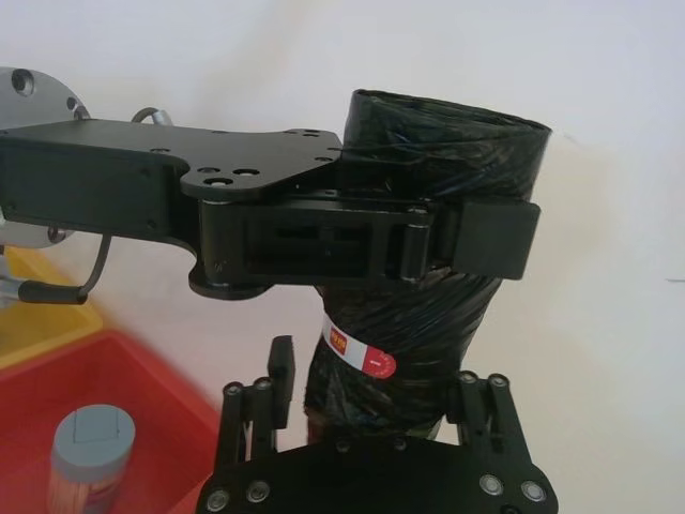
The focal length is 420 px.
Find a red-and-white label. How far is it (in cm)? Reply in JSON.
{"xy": [359, 349], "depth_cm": 13.6}
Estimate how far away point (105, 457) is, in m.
0.27
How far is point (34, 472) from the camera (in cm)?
31.4
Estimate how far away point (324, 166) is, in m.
0.11
